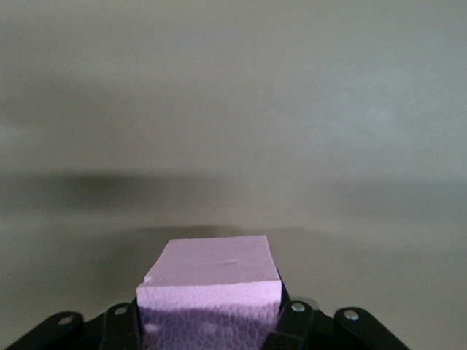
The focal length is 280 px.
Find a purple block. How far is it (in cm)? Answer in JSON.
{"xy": [209, 294], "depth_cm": 11.1}
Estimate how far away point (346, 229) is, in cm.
23.8
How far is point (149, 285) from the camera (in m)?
0.115
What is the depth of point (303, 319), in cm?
10.5
